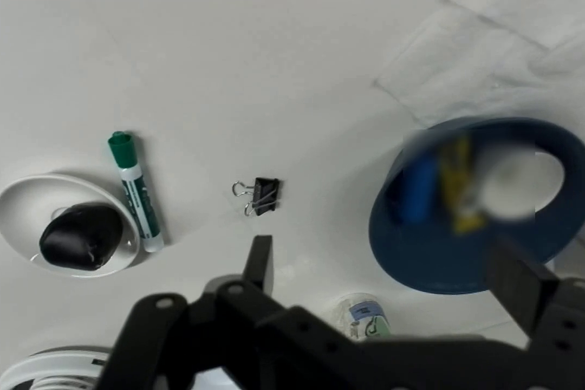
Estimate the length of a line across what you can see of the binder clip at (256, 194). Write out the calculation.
Actual size ≈ 3.3 cm
Opposite edges: (255, 179), (258, 215)
Size in the image = √((258 − 255)² + (215 − 179)²) = 36 px
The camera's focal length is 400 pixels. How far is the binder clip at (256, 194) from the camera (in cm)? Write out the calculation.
Distance = focal length × actual size ÷ size in the image = 400 × 3.3 ÷ 36 = 36.7 cm
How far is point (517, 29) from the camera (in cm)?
28.9
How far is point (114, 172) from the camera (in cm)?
34.2
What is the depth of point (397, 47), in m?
0.292
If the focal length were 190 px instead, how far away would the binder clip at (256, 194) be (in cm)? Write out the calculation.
Distance = focal length × actual size ÷ size in the image = 190 × 3.3 ÷ 36 = 17.4 cm
